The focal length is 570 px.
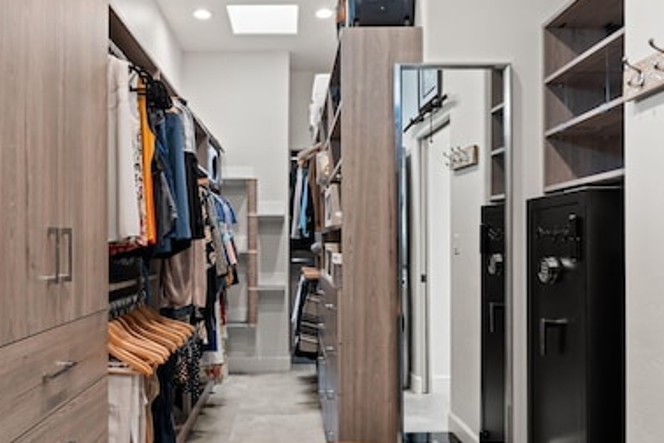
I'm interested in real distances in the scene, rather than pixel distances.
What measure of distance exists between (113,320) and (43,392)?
1013 millimetres

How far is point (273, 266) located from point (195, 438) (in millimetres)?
2218

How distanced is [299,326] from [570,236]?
2.58m

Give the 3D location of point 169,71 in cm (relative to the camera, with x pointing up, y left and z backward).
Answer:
(128, 140, -481)

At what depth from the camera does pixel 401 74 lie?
259cm

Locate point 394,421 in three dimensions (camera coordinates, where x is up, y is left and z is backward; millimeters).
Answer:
(-890, -271, -2530)

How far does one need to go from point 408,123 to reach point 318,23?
107 inches

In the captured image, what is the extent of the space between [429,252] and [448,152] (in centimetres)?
46

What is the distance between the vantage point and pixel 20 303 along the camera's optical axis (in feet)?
4.08

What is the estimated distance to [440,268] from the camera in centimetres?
265

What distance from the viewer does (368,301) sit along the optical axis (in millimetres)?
2547

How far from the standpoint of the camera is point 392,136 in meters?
2.59

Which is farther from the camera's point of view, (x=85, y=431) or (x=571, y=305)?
(x=571, y=305)

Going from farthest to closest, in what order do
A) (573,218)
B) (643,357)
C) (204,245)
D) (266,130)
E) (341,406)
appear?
(266,130)
(204,245)
(341,406)
(573,218)
(643,357)

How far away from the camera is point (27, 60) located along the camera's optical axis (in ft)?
4.31

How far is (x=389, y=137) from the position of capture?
259 centimetres

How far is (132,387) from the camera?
200cm

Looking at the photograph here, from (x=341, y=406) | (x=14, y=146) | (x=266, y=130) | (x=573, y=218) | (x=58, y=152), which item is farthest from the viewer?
(x=266, y=130)

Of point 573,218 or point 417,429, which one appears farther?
point 417,429

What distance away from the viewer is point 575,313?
6.90ft

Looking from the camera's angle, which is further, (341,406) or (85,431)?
(341,406)

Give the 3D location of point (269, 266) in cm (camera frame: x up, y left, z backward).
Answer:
(-44, 62, -546)

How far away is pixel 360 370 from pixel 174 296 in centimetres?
118
